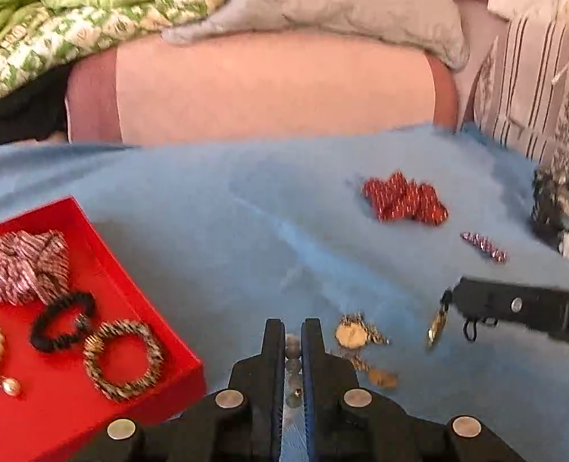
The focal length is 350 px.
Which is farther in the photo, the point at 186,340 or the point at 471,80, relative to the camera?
the point at 471,80

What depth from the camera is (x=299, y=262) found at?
0.31m

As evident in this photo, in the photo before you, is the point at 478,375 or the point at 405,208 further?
the point at 405,208

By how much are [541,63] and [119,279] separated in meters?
0.79

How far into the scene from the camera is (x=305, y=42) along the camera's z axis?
57.6 centimetres

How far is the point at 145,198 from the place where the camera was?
1.233ft

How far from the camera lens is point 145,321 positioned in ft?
0.74

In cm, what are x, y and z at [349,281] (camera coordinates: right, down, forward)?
(5.4, 4.2, 29.0)

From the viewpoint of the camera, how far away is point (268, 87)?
56.5 centimetres

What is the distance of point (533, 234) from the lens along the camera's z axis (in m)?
0.38

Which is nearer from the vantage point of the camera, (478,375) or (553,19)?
(478,375)

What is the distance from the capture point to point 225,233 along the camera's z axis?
334 mm

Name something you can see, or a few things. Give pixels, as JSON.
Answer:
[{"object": "gold pendant", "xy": [436, 329]}]

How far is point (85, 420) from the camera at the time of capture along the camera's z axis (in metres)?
0.16

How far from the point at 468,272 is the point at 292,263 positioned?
6.97 inches

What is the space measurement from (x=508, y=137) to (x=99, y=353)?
801 mm

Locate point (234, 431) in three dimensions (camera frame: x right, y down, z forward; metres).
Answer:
(-0.012, 0.046, 0.070)

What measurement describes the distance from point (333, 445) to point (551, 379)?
0.818ft
